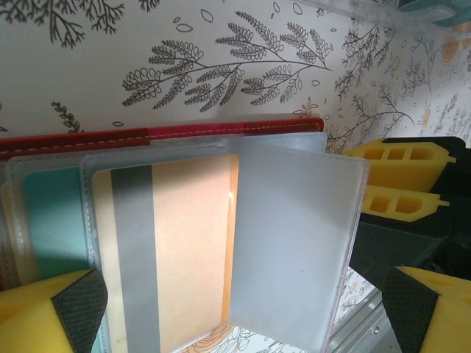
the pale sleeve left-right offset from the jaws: 0.021 m right
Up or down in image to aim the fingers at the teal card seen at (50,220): up
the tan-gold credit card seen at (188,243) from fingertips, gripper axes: 0.021 m left, then 0.001 m up, then 0.019 m forward
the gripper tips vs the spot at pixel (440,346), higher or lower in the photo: higher
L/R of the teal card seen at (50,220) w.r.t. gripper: left
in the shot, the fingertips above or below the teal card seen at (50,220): below
